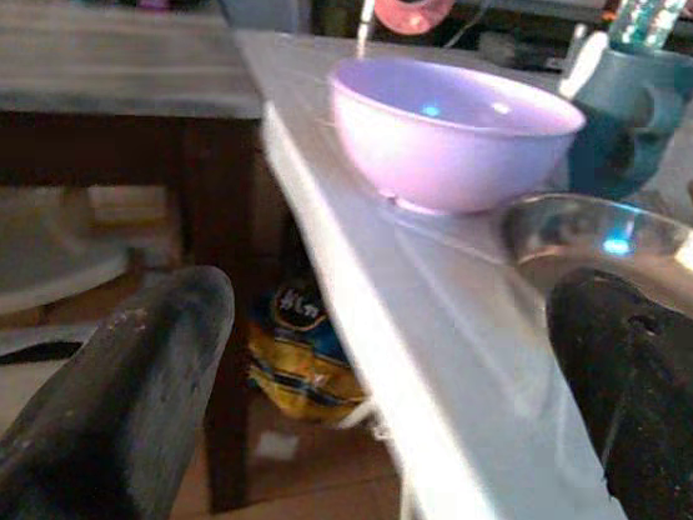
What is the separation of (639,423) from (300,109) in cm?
40.8

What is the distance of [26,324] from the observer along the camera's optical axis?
808 mm

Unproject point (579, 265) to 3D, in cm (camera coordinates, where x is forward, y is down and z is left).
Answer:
(26.6, 0.3, -12.4)

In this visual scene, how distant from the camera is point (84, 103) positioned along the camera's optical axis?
0.416 meters

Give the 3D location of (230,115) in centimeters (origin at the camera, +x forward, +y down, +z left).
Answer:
(45.9, -12.9, 10.3)

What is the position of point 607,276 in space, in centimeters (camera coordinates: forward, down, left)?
(9.3, 0.3, -4.9)

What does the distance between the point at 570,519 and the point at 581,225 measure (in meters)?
0.174

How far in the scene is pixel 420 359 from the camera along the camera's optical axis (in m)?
0.199

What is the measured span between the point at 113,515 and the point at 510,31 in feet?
2.889

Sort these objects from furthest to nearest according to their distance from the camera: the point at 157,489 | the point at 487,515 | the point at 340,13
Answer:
the point at 340,13 → the point at 487,515 → the point at 157,489

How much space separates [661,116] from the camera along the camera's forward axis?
0.987 feet

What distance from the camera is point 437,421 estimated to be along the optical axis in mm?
176

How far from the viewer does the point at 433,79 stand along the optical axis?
14.35 inches

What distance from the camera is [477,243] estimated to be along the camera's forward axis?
279 millimetres

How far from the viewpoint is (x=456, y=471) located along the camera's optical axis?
0.163m

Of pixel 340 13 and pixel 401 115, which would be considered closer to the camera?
pixel 401 115

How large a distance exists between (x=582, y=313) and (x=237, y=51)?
1.939 feet

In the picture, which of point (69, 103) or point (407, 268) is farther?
point (69, 103)

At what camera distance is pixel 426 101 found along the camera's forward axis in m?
0.364

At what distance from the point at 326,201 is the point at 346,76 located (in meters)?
0.080

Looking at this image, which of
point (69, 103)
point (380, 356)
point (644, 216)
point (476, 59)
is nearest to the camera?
point (380, 356)
